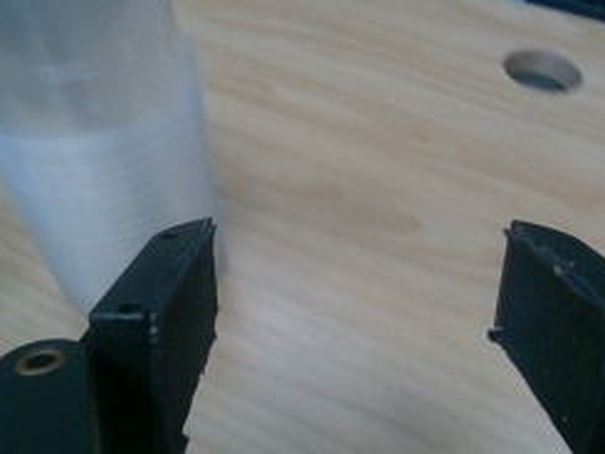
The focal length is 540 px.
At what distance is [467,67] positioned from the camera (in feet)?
1.138

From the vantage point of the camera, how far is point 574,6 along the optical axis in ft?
5.418

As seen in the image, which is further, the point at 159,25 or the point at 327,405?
the point at 327,405

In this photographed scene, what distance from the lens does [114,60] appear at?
0.144 meters

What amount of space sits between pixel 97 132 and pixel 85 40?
0.026 m

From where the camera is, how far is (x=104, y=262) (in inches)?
7.33

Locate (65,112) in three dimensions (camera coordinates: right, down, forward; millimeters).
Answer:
(-64, -31, 145)

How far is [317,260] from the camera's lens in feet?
0.792

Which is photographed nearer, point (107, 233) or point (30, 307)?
point (107, 233)

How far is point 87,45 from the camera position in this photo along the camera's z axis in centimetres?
13.7

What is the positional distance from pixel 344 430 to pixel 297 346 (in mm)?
38

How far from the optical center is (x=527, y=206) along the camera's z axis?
0.874 ft

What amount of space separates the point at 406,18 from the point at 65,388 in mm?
381

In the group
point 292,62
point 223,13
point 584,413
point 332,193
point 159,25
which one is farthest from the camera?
point 223,13

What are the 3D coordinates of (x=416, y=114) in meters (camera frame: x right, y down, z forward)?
(0.066, -0.065, 0.313)

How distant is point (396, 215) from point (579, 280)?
7.17 inches

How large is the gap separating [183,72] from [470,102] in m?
0.208

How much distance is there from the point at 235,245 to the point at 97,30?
12.6 cm

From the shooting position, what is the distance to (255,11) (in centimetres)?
39.0

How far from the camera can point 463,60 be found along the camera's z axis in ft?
1.157

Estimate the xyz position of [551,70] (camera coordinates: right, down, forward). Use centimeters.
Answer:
(17.0, -10.7, 36.5)

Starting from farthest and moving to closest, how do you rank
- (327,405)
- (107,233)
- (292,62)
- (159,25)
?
(292,62)
(327,405)
(107,233)
(159,25)

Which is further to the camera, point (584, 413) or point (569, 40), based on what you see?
point (569, 40)
